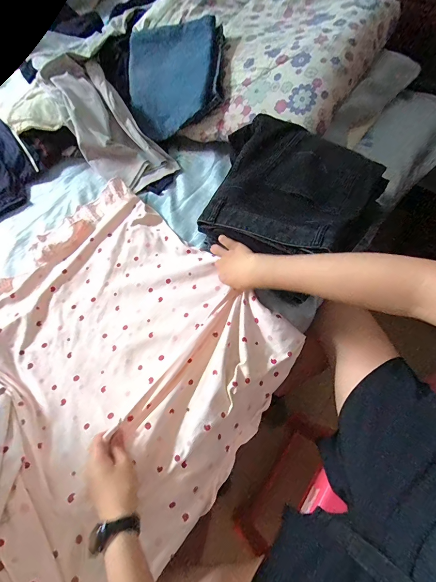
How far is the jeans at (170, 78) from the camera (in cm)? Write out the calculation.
Opposite edges: (165, 26), (165, 140)
True size: about 25.9 cm
Size in pixels = 140 - 26 = 114 px
Focal length: about 300 px
Depth = focal length * true size / size in pixels = 300 * 25.9 / 114 = 68.2 cm
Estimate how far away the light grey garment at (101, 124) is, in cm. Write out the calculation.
Opposite edges: (50, 62), (149, 185)
True size: about 37.1 cm
Size in pixels = sqrt((149 - 50)^2 + (185 - 62)^2) = 158 px
Depth = focal length * true size / size in pixels = 300 * 37.1 / 158 = 70.4 cm
